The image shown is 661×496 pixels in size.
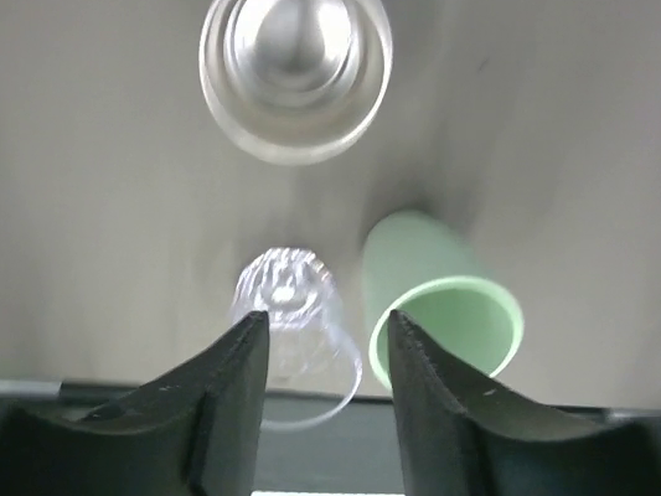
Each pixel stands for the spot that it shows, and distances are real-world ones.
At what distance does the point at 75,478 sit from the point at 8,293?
34.8cm

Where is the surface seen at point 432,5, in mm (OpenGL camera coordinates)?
(55, 133, -267)

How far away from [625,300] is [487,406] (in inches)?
14.53

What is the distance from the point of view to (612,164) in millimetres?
323

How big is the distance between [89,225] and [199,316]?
0.323 feet

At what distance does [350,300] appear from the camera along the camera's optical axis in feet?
1.177

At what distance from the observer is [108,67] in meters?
0.268

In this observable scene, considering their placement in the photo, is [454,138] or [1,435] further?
[454,138]

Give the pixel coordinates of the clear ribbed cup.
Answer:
(293, 316)

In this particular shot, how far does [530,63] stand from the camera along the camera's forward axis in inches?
11.30

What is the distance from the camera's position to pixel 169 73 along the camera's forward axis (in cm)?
27.3

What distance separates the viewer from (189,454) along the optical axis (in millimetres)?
73

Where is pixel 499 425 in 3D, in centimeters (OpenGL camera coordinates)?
(2.3, -2.4, -6.5)

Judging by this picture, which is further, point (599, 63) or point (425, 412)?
point (599, 63)

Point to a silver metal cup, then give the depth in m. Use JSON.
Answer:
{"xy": [294, 61], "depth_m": 0.274}

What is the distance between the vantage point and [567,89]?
29.6 centimetres

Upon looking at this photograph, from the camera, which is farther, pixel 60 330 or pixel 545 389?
pixel 545 389

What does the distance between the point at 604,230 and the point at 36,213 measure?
387 mm

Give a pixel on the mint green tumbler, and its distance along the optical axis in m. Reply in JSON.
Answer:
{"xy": [448, 316], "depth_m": 0.304}

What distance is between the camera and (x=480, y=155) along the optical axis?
1.025 ft
